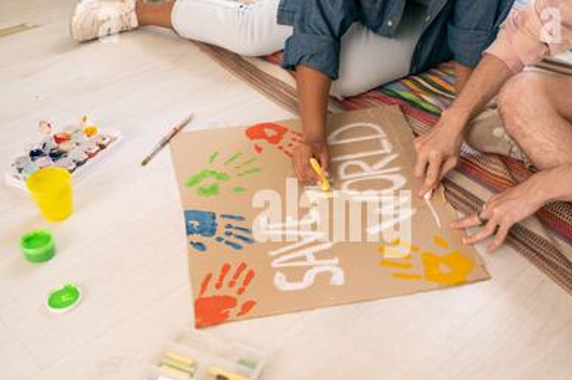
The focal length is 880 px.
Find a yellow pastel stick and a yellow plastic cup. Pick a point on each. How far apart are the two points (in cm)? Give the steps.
Yellow pastel stick: at (230, 377), depth ≈ 120.0 cm
Yellow plastic cup: at (52, 192), depth ≈ 142.8 cm
Difference in the image plane ≈ 41.3 cm
Depth difference = 142.8 − 120.0 = 22.8 cm
Straight-line distance = √(difference in the image plane² + depth difference²) = √(41.3² + 22.8²) = 47.2 cm
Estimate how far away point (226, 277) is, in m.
1.35
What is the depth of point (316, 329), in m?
1.29
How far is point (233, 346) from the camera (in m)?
1.26
